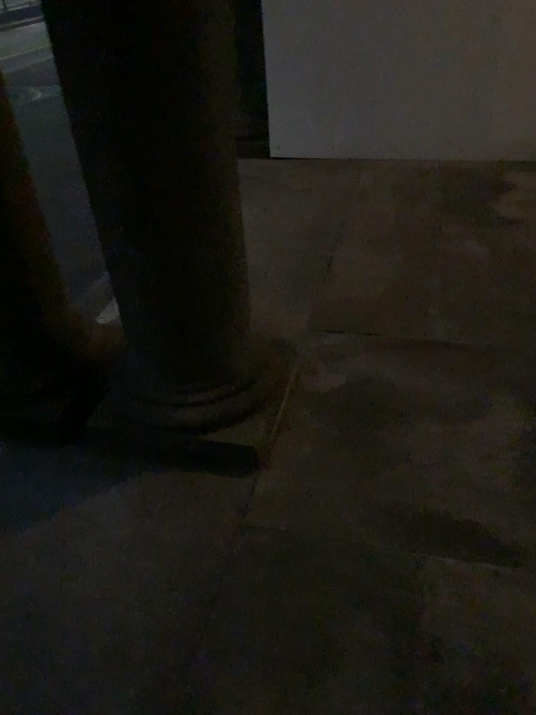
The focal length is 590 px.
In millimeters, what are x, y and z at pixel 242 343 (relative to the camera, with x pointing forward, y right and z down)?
(1864, -75, -20)

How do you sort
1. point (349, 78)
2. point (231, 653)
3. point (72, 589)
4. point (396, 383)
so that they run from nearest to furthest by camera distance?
point (231, 653) → point (72, 589) → point (396, 383) → point (349, 78)

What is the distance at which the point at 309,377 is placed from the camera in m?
2.18

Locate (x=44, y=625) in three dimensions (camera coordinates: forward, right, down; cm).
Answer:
(145, -55, 68)

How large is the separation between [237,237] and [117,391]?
26.8 inches

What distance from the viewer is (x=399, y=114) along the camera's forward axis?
12.7 feet

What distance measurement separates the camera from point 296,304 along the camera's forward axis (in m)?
2.61

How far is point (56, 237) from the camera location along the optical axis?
4000mm

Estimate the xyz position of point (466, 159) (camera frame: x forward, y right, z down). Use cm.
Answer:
(394, 133, -127)

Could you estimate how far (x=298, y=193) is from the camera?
12.2ft

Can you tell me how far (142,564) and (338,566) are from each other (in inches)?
20.3

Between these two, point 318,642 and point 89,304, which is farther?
point 89,304

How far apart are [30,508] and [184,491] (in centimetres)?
46

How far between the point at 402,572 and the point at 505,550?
28cm

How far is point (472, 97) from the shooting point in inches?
146

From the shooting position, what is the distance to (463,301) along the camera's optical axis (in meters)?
2.53

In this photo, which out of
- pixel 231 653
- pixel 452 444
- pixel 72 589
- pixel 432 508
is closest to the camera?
pixel 231 653

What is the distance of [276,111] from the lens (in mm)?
4070

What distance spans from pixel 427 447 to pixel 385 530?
36cm

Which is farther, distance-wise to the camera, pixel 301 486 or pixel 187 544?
pixel 301 486

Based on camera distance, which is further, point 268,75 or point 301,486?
point 268,75

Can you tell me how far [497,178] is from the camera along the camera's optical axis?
144 inches

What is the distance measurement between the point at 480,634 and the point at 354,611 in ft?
0.94
